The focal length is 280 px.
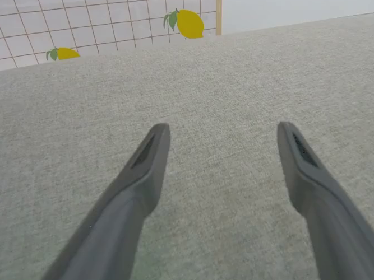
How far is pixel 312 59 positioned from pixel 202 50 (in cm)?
9.7

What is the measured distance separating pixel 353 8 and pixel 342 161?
4.134ft

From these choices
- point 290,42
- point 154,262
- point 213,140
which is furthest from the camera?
point 290,42

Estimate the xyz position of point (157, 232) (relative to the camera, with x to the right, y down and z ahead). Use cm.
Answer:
(-1.1, 3.5, 10.8)

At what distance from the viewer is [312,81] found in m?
0.18

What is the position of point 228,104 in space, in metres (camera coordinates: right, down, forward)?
(0.027, -0.023, 0.168)

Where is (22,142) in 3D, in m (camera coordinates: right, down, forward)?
(-0.087, 0.001, 0.153)

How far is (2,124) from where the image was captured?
0.549 feet

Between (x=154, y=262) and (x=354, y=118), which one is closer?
(x=154, y=262)

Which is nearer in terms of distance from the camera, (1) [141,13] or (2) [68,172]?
(2) [68,172]

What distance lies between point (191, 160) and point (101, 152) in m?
0.05

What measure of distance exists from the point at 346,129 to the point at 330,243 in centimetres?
10.3

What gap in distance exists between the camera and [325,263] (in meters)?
0.06

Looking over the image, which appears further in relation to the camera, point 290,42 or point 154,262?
point 290,42

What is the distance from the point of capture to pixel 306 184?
77mm

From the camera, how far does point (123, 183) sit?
8.2 cm

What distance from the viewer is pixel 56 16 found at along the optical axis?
639 mm

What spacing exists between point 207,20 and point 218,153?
2.341 ft

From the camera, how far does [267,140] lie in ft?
0.46

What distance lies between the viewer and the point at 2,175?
135 mm

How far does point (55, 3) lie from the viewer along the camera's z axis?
62.2 centimetres

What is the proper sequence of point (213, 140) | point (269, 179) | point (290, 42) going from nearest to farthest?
point (269, 179) → point (213, 140) → point (290, 42)

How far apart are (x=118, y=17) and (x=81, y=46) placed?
120mm
